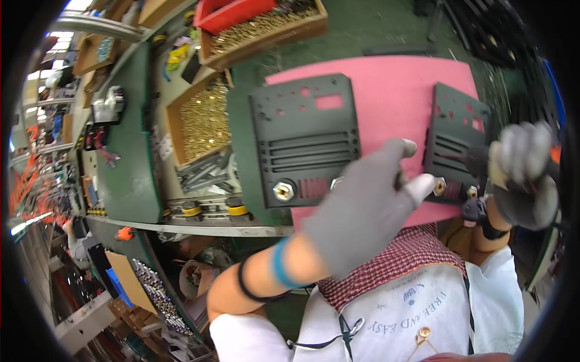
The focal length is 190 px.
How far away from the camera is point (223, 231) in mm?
356

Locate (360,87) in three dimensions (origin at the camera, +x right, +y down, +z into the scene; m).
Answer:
(0.104, -0.138, 0.236)

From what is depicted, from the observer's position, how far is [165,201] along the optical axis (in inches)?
17.20

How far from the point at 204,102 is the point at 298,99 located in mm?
262

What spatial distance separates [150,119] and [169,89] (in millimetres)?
122

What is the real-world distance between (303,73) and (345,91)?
0.071m

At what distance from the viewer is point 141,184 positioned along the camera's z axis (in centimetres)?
40.0

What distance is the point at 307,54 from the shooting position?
9.74 inches

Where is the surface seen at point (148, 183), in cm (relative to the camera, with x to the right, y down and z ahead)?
(-37.9, 0.8, 38.9)

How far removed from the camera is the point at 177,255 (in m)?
0.854

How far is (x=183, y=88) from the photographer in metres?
0.396

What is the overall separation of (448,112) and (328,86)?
0.644ft

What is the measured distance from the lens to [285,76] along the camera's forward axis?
25.9 cm

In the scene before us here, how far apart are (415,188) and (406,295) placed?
0.144m

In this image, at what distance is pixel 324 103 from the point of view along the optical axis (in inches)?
9.67

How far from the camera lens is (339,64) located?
0.238 metres

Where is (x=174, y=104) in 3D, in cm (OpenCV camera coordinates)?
(-28.7, -18.7, 36.6)
